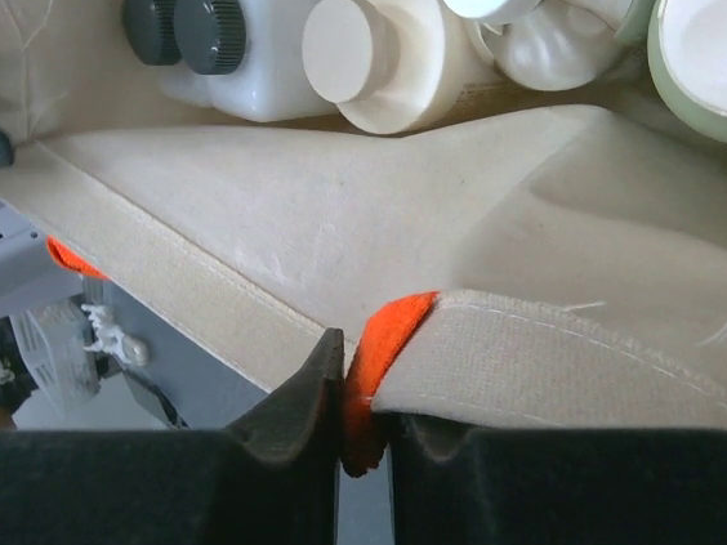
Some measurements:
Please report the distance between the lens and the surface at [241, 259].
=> Roughly 0.18 m
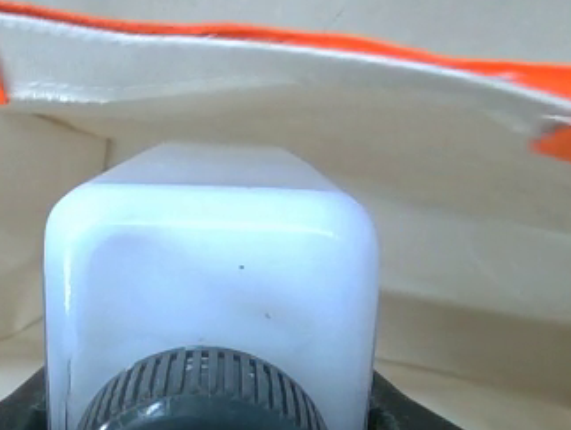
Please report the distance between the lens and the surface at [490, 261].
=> Roughly 0.38 m
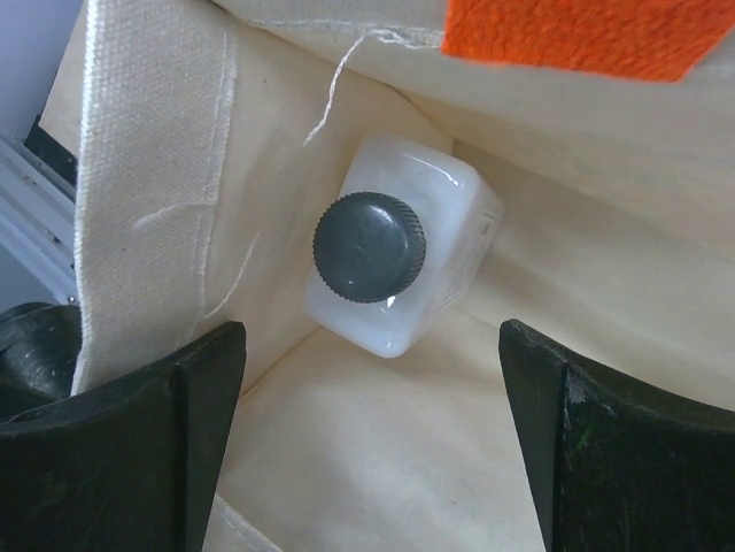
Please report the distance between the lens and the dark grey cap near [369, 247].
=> Roughly 0.14 m
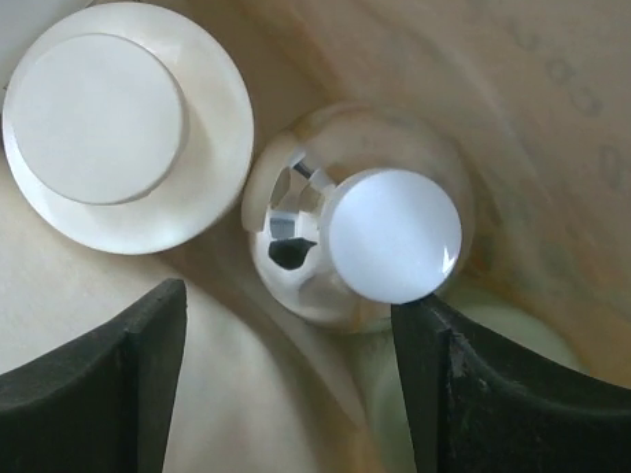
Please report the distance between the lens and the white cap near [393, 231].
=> Roughly 0.12 m
